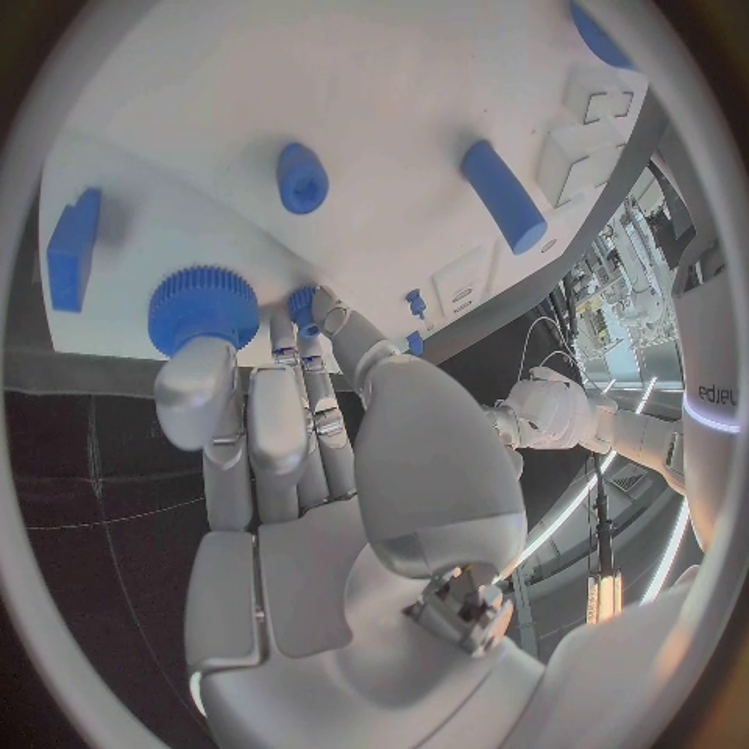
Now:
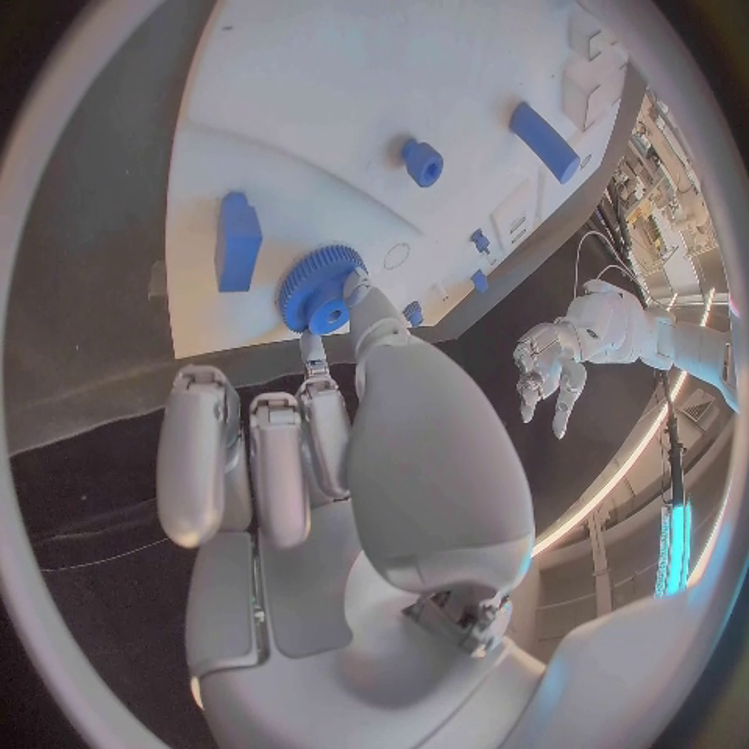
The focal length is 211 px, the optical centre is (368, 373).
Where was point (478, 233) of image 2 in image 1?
[415, 293]
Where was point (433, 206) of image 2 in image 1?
[343, 247]
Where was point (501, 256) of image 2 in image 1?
[441, 323]
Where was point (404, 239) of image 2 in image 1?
[312, 280]
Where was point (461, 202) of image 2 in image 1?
[387, 251]
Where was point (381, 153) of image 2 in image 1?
[249, 159]
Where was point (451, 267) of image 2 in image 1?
[379, 323]
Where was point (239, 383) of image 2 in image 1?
[126, 389]
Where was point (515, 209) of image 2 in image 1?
[461, 278]
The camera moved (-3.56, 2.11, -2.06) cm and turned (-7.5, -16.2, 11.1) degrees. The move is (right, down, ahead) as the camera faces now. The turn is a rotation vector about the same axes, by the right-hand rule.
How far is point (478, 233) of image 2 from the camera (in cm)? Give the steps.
Same point in image 1: (415, 293)
Lens distortion: too large to triangulate
Depth ≈ 17.3 cm
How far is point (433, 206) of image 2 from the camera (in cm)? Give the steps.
Same point in image 1: (343, 247)
Lens distortion: too large to triangulate
Depth ≈ 10.8 cm
